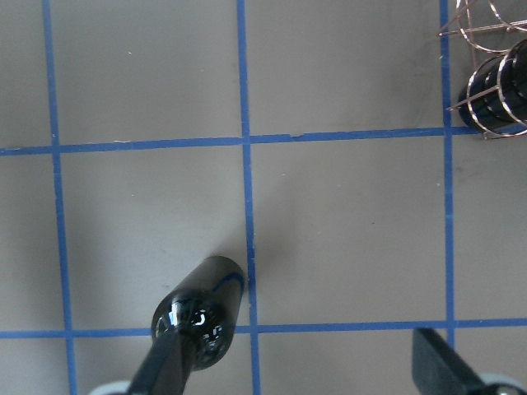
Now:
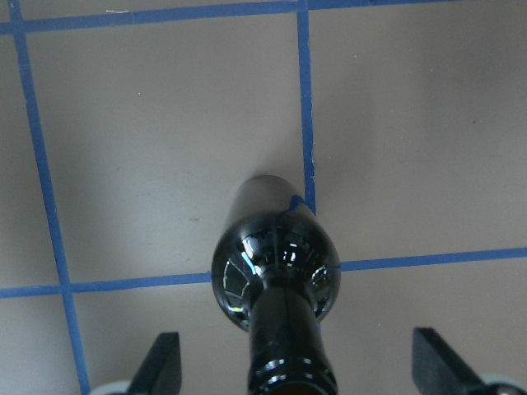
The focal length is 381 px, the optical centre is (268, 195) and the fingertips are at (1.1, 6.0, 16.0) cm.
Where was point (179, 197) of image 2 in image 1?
[156, 269]
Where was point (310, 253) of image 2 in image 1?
[213, 316]
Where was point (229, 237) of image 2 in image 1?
[165, 301]
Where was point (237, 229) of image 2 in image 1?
[171, 296]
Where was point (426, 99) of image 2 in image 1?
[336, 206]
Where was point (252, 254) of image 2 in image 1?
[175, 313]
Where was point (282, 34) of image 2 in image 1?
[232, 159]
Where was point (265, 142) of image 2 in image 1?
[219, 232]
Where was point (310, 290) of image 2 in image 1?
[201, 340]
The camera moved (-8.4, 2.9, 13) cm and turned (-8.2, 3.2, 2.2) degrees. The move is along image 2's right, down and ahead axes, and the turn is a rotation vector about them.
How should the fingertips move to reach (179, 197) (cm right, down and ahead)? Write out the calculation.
Match in image 1: (156, 269)
Lens distortion: small
Without the rotation = (156, 269) rotated by (8.2, -3.2, -2.2) degrees = (137, 219)
Disparity in x = 137 − 179 = -42 px
Pixels from centre = 137 − 268 = -131 px
Depth = (focal length × move right − pixels from centre × move ahead) ÷ disparity = (381 × (-8.4) − (-131) × 13) ÷ (-42) = (-3200.4 − (-1703)) ÷ (-42) = -1497.4 ÷ (-42) = 35.7 cm
Right of the camera = (x − centre x) × depth ÷ focal length = (179 − 268) × 35.7 ÷ 381 = -8.3 cm
Down from the camera = (y − centre y) × depth ÷ focal length = (197 − 195) × 35.7 ÷ 381 = 0.2 cm
Offset = (right, down, depth) − fingertips = (-8.3, 0.2, 35.7) − (1.1, 6.0, 16.0) = (-9.4, -5.8, 19.7) cm
Between the fingers? no
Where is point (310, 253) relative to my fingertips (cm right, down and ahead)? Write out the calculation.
Match in image 1: (213, 316)
Lens distortion: small
Without the rotation = (213, 316) rotated by (8.2, -3.2, -2.2) degrees = (197, 261)
Disparity in x = 197 − 310 = -113 px
Pixels from centre = 197 − 268 = -71 px
Depth = (focal length × move right − pixels from centre × move ahead) ÷ disparity = (381 × (-8.4) − (-71) × 13) ÷ (-113) = (-3200.4 − (-923)) ÷ (-113) = -2277.4 ÷ (-113) = 20.2 cm
Right of the camera = (x − centre x) × depth ÷ focal length = (310 − 268) × 20.2 ÷ 381 = 2.2 cm
Down from the camera = (y − centre y) × depth ÷ focal length = (253 − 195) × 20.2 ÷ 381 = 3.1 cm
Offset = (right, down, depth) − fingertips = (2.2, 3.1, 20.2) − (1.1, 6.0, 16.0) = (1.1, -2.9, 4.2) cm
Between the fingers? no
